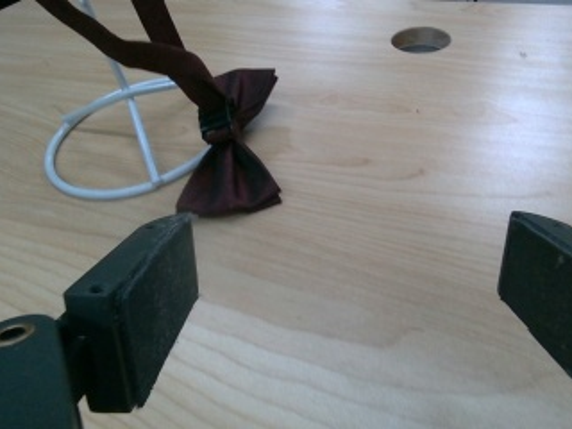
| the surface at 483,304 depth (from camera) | 0.16 m. |
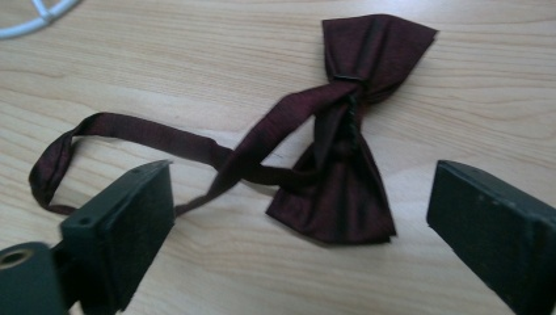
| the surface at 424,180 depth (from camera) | 0.14 m. |
